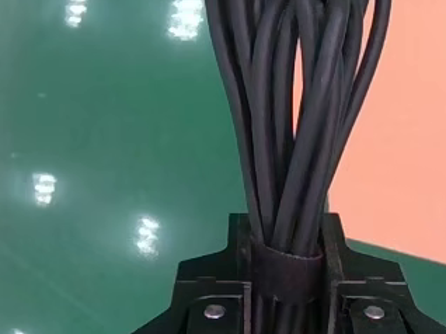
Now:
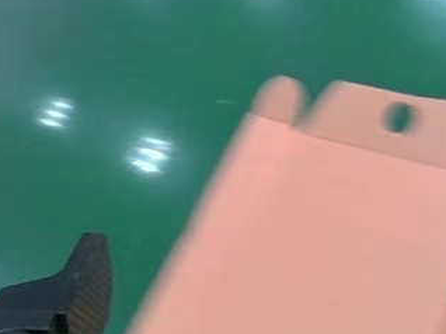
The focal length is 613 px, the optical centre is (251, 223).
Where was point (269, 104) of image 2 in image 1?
out of view
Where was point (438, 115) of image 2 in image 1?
out of view
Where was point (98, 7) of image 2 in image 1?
out of view
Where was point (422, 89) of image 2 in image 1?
out of view
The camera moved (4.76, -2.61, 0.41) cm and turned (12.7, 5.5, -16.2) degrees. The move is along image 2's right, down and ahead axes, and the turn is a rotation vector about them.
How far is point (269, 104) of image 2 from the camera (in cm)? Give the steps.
In image 1: out of view, so can't triangulate
Estimated depth ≈ 56.9 cm
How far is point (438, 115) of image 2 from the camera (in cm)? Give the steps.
In image 1: out of view, so can't triangulate
Estimated depth ≈ 45.5 cm
